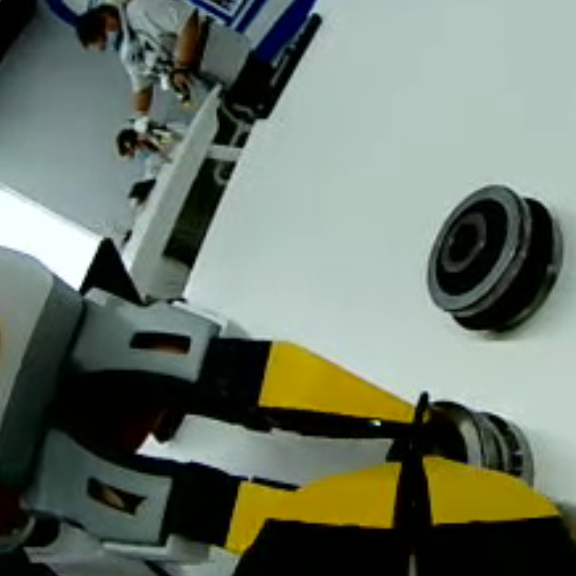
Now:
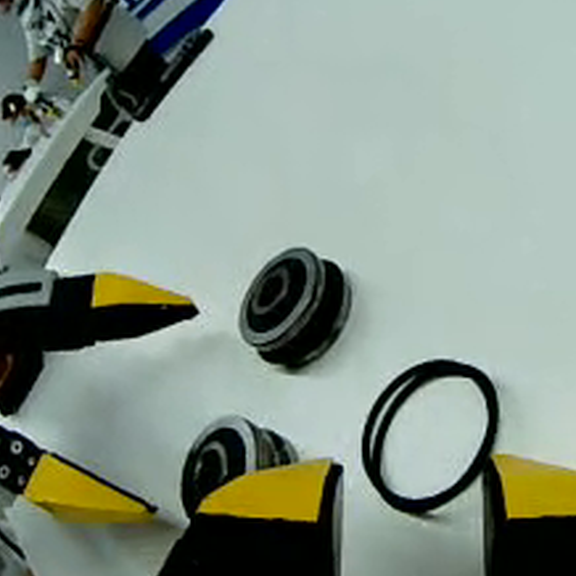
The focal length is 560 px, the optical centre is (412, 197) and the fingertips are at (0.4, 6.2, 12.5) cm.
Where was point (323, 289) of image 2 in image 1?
[531, 228]
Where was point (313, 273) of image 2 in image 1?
[515, 212]
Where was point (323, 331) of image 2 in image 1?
[536, 279]
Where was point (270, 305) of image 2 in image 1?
[466, 260]
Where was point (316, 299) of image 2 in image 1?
[525, 242]
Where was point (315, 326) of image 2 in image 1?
[527, 274]
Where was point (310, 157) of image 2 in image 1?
[469, 94]
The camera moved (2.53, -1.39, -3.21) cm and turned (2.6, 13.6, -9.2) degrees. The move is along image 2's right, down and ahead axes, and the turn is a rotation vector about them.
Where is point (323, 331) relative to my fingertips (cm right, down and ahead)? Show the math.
Match in image 1: (536, 279)
Lens distortion: too large to triangulate
Estimated depth ≈ 18.9 cm
Right of the camera ≈ -3.1 cm
Down from the camera ≈ 4.7 cm
Offset = (right, down, depth) − fingertips = (-3.1, 4.7, 18.9) − (0.4, 6.2, 12.5) = (-3.5, -1.5, 6.4) cm
Between the fingers? no
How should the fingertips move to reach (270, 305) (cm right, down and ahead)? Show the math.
Match in image 1: (466, 260)
Lens distortion: too large to triangulate
Estimated depth ≈ 19.1 cm
Right of the camera ≈ -5.0 cm
Down from the camera ≈ 3.8 cm
Offset = (right, down, depth) − fingertips = (-5.0, 3.8, 19.1) − (0.4, 6.2, 12.5) = (-5.4, -2.4, 6.6) cm
Between the fingers? no
